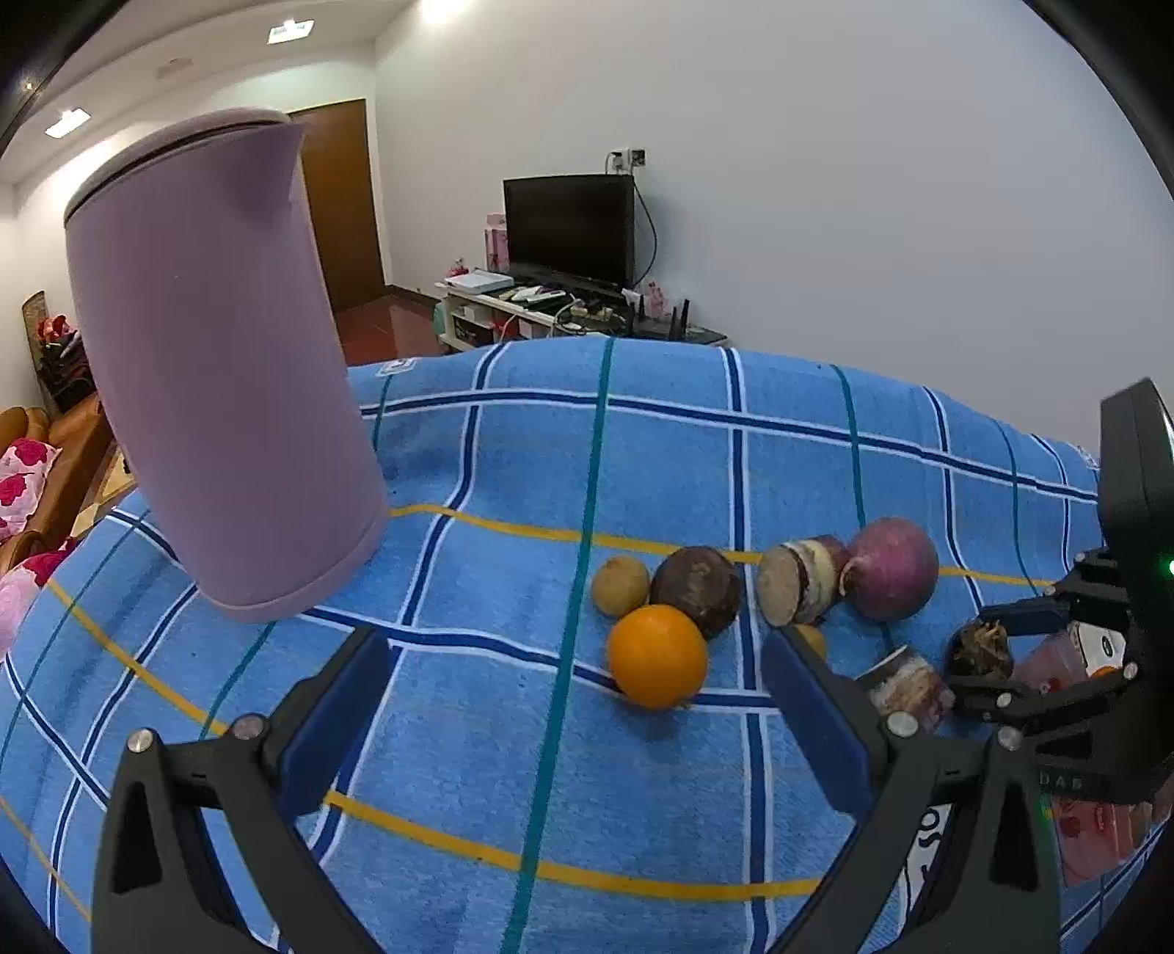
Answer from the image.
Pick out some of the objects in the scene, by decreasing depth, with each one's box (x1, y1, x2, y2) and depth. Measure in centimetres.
brown wooden door: [291, 100, 385, 313], 262.0 cm
pink plastic package: [484, 214, 509, 272], 194.3 cm
white tv stand: [436, 282, 729, 351], 164.4 cm
black television: [503, 174, 635, 288], 157.3 cm
small brown potato: [591, 555, 649, 619], 18.5 cm
dark brown round vegetable: [649, 547, 741, 639], 18.0 cm
purple onion: [839, 517, 939, 622], 16.2 cm
orange fruit: [607, 605, 708, 710], 14.8 cm

